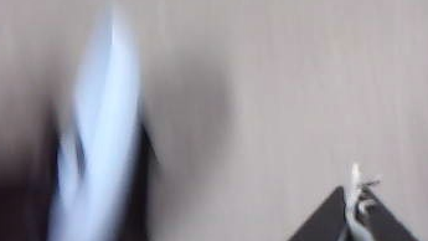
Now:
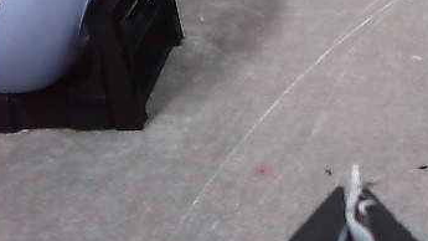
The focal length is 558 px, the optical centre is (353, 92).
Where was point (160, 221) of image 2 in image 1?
out of view
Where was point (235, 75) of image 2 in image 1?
[216, 192]
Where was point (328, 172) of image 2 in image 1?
out of view
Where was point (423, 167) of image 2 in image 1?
out of view
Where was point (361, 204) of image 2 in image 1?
on the gripper
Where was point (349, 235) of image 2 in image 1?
on the gripper
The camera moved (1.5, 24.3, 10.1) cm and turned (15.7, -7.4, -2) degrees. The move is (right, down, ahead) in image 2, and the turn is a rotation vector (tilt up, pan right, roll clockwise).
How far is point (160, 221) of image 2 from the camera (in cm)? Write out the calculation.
Match in image 1: out of view, so can't triangulate
Depth by eye ≈ 28.0 cm
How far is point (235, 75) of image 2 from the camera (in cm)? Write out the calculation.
Match in image 1: (216, 192)
Lens distortion: small
With the camera's turn undone = (216, 192) rotated by (-15.7, 7.4, 2) degrees = (276, 354)
Shift in y = 354 − 75 = 279 px
Pixels from centre = 354 − 92 = 262 px
Depth = (focal length × move down − pixels from centre × move ahead) ÷ shift = (558 × 24.3 − 262 × 10.1) ÷ 279 = (13559.4 − 2646.2) ÷ 279 = 10913.2 ÷ 279 = 39.1 cm
